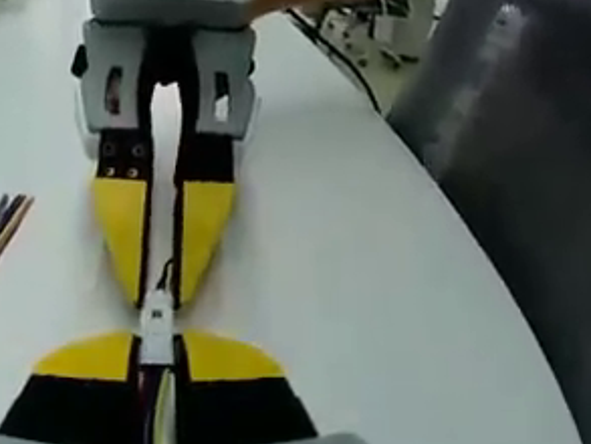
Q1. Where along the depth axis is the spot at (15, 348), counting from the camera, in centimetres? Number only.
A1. 12.8

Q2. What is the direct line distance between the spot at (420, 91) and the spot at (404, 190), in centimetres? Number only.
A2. 11.3

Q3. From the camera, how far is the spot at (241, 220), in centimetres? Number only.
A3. 22.0

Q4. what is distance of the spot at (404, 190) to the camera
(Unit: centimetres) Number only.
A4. 27.5

